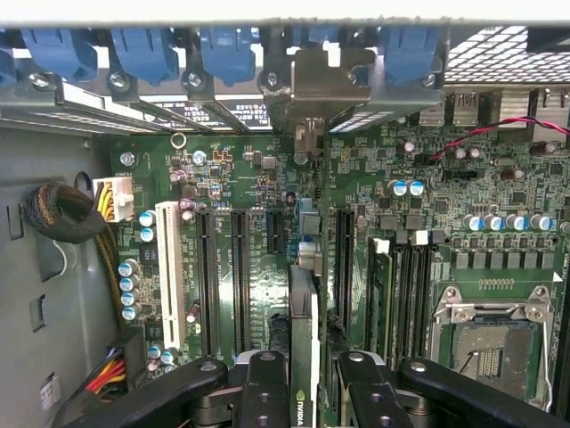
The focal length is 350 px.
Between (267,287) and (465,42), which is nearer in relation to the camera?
(465,42)

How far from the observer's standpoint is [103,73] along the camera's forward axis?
0.090 metres

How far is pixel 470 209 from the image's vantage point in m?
0.206

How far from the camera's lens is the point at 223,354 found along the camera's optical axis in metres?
0.220

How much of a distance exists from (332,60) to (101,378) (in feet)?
0.615

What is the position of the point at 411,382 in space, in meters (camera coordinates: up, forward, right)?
(-0.046, 0.097, 0.036)

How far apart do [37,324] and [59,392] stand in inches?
1.57

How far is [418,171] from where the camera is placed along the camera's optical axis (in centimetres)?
20.3

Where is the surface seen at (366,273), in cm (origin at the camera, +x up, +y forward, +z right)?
(-3.3, 21.1, 5.0)

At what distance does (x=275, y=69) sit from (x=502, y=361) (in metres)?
0.231

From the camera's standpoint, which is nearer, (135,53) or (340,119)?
(135,53)

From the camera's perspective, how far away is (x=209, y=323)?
0.706ft

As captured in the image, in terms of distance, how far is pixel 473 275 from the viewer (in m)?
0.212

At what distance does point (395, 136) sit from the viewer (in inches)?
7.86

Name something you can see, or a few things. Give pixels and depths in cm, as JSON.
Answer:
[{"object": "green motherboard", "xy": [259, 191], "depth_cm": 20.5}, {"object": "gpu", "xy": [303, 334], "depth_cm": 12.7}, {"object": "empty processor socket", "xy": [485, 342], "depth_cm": 21.8}]

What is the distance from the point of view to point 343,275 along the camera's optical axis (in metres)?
0.209

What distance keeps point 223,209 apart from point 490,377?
0.200m
